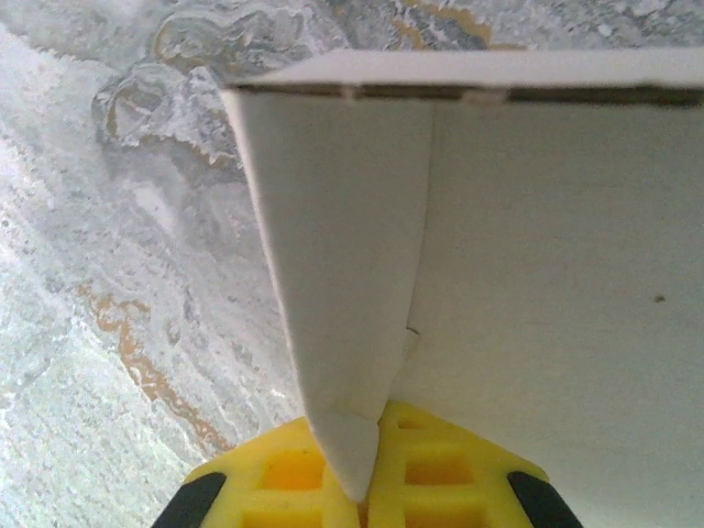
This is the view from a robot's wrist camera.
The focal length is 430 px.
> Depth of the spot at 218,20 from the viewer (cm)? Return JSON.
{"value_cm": 11.6}
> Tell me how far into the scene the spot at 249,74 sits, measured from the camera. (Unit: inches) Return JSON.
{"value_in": 4.6}
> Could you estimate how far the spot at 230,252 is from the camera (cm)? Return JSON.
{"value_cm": 12.3}
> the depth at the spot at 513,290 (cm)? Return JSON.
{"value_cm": 9.8}
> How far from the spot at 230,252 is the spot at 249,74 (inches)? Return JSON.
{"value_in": 1.9}
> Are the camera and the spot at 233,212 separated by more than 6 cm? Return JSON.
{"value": true}
